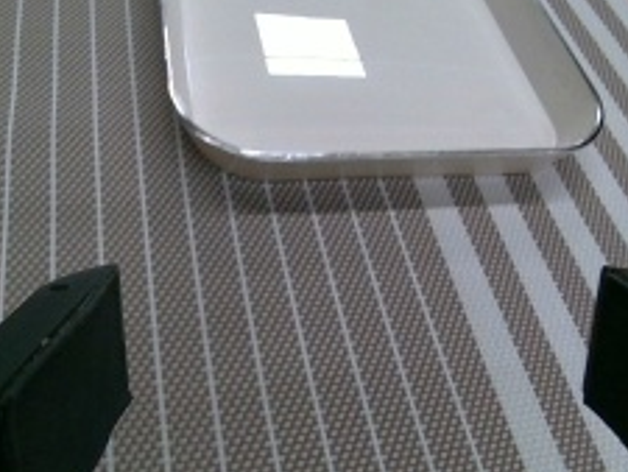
Q1. Distance of pixel (528, 249) from the lens? Use cm.
A1. 19.7 centimeters

Q2. does pixel (587, 157) sit closer to the lens than pixel (339, 322) does
(Y/N)
A2. N

Q3. Find the depth of the white tray seen at (369, 48). Use cm.
A3. 24.3 centimeters

Q4. How far into the scene is pixel (520, 180), counting from the camera? Use cm.
A4. 21.6 centimeters

Q5. Next: pixel (54, 255) or pixel (593, 277), which is closer to the camera?
A5. Pixel (54, 255)

Q6. The white tray seen at (369, 48) is how far from pixel (528, 249)? Use cm.
A6. 10.2 centimeters

Q7. Depth of pixel (581, 263) from the viewer? Use cm.
A7. 19.8 centimeters

